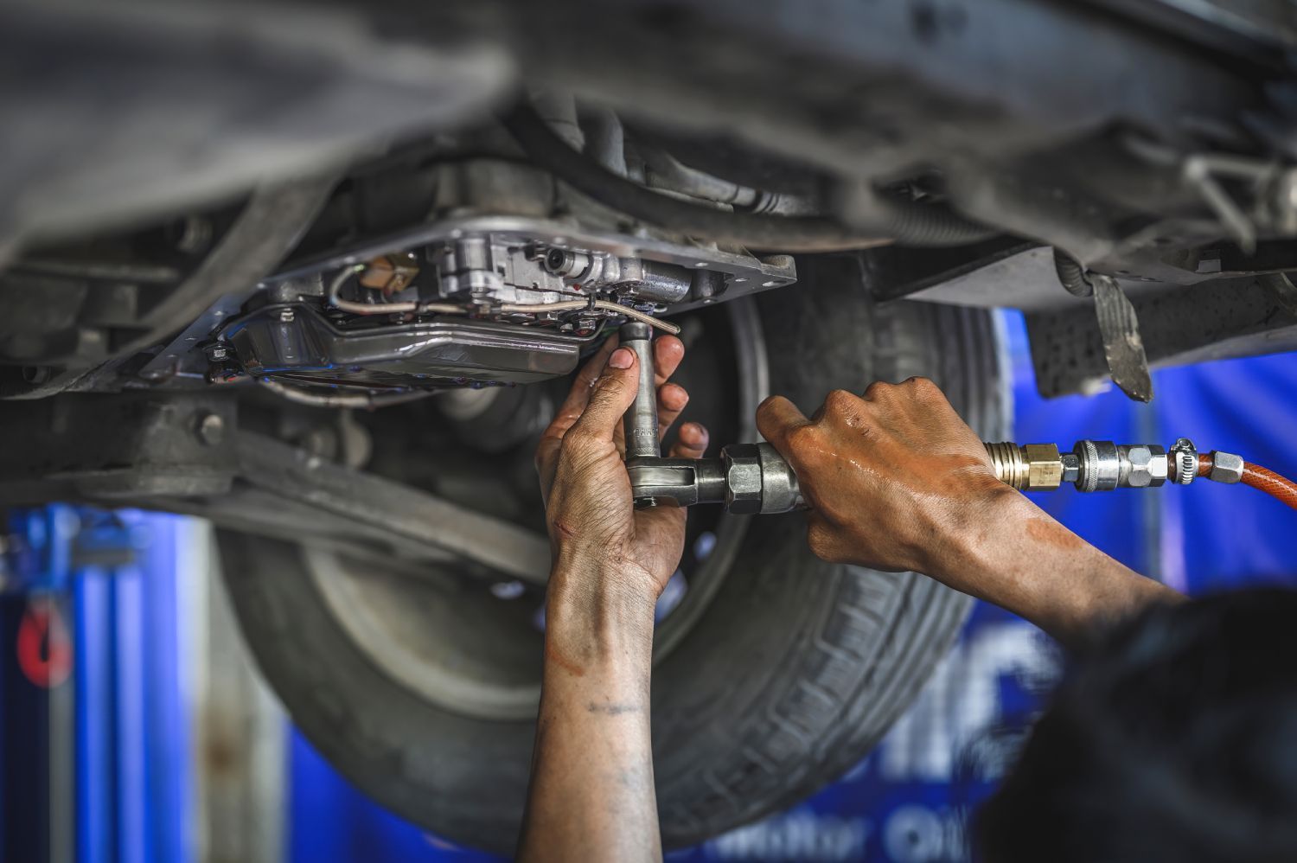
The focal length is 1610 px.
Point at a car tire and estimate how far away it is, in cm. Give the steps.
Location: (739, 655)
Edge pixels: (344, 772), (1006, 435)
Apparent size = √((1006 - 344)² + (772 - 435)²) = 743 px
Physical size ≈ 66.0 cm
Distance from the camera = focal length · physical size / apparent size = 1610 · 66.0 / 743 = 143.0 cm
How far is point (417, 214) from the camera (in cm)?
95.5
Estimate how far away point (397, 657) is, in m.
1.69
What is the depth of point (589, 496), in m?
1.25
